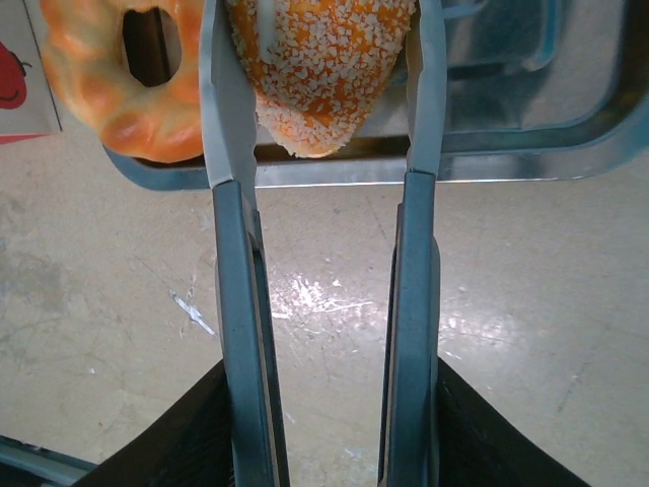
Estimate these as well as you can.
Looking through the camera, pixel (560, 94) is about 15.4 cm away.
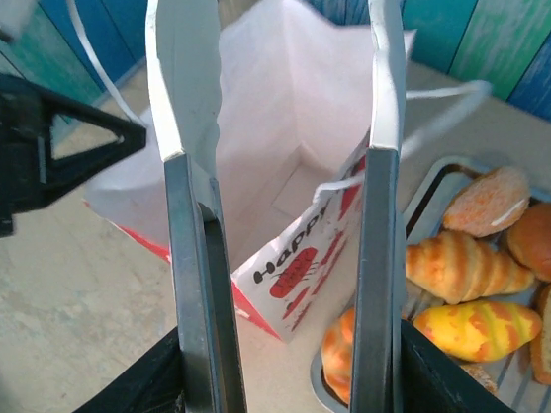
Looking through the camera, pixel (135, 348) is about 45.6 cm away.
